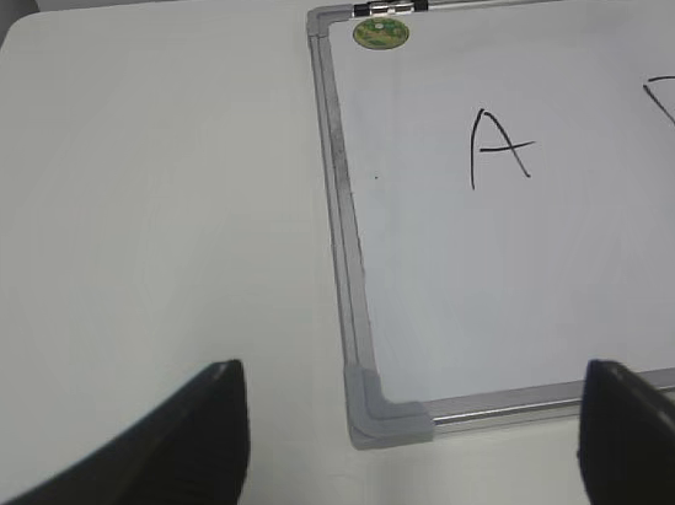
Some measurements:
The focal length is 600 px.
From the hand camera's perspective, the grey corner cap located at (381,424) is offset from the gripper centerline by 146 millimetres down.
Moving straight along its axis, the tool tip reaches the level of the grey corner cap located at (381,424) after 188 millimetres.
